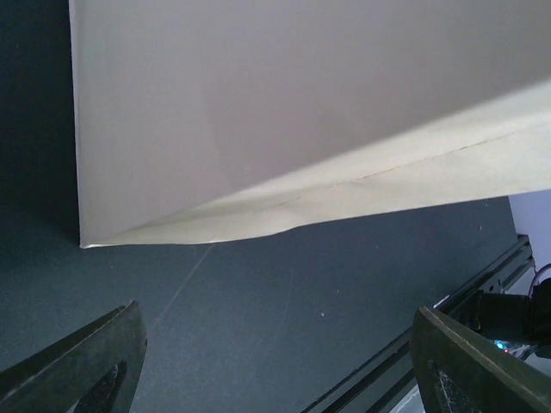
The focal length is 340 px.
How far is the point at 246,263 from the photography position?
25.9 centimetres

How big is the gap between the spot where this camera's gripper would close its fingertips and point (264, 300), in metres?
0.174

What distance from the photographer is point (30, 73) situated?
187mm

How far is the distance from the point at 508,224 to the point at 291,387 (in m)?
0.552

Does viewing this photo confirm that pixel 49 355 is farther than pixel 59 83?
No

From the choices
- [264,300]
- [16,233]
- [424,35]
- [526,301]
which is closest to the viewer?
[424,35]

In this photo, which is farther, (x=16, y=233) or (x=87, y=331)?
(x=16, y=233)

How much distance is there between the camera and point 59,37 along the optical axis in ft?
0.650

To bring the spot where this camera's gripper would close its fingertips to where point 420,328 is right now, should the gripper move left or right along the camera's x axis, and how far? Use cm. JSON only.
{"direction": "right", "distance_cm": 3.8}

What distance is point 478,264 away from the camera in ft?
1.683

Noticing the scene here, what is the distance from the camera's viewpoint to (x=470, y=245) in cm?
50.5

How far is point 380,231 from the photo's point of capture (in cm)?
36.9

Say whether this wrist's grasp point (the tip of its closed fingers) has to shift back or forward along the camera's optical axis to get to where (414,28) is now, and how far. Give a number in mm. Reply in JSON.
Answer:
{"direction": "back", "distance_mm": 36}

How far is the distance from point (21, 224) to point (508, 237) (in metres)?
0.705

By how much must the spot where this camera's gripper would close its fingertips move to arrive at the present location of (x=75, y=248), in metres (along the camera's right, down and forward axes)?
(-0.114, -0.011, 0.093)

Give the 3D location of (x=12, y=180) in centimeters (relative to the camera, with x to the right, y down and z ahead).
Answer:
(-13.9, -1.5, 17.5)

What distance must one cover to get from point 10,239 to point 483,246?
591mm

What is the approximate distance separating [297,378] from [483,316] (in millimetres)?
309

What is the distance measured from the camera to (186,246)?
23.0 centimetres

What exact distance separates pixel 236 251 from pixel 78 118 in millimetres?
134

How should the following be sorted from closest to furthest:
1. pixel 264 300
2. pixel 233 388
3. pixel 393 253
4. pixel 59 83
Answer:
1. pixel 59 83
2. pixel 233 388
3. pixel 264 300
4. pixel 393 253

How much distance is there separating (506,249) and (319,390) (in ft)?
1.602

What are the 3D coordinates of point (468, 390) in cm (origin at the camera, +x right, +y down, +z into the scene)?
(3.9, 3.7, 6.8)

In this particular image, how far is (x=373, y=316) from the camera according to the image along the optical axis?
1.128 feet

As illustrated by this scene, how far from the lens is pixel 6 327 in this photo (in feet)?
0.545

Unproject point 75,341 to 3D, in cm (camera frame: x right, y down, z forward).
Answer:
(-4.2, 2.7, 6.9)

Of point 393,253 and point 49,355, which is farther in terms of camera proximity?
point 393,253
